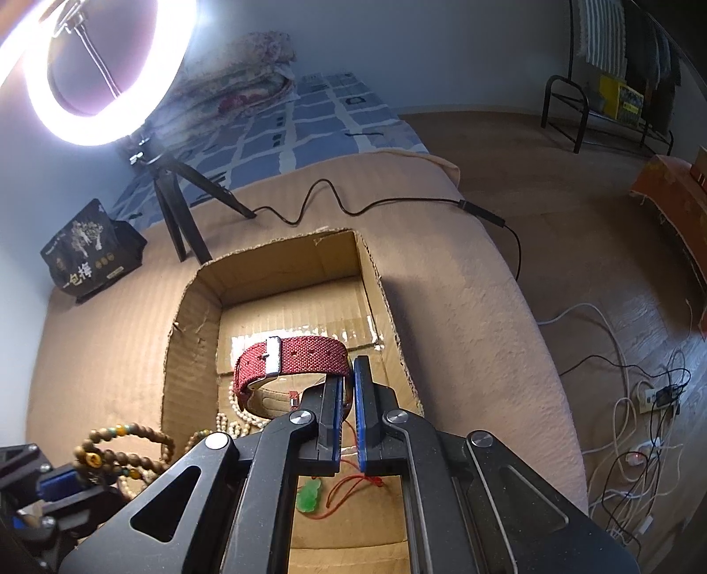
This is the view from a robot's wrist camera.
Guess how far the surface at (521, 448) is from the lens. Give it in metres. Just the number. 0.158
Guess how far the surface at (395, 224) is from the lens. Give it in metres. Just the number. 0.312
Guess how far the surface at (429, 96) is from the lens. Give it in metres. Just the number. 1.189
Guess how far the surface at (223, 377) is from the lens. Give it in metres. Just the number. 0.229
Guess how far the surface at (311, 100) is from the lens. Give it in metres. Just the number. 0.755
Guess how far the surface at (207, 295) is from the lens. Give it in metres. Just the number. 0.249
